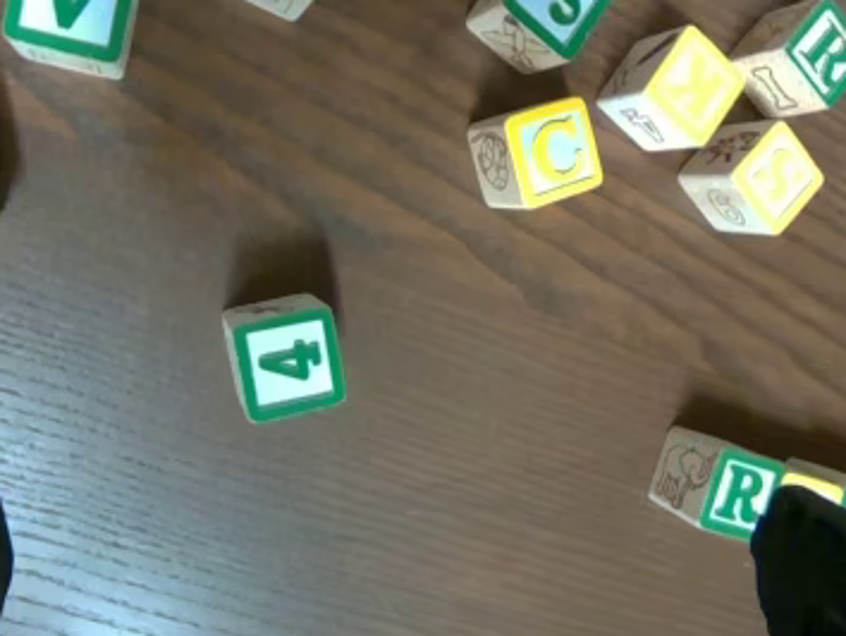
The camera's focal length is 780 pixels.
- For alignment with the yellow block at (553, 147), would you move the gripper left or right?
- Right.
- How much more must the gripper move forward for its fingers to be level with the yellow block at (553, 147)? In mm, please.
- 167 mm.
